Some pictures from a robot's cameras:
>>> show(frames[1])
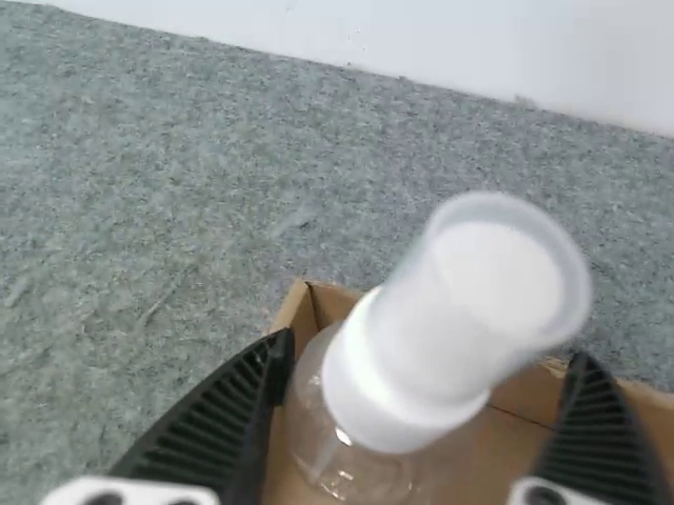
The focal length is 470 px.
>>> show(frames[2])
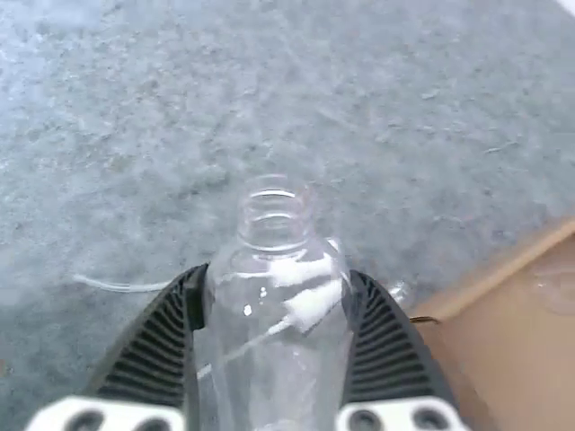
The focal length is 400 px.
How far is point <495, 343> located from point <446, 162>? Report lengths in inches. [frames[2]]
Estimated: 4.8 inches.

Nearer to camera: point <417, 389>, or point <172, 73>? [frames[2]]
Point <417, 389> is the nearer one.

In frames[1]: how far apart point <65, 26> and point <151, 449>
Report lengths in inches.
Roughly 12.7 inches.

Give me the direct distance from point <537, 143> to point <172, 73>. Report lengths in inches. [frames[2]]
Just about 10.5 inches.

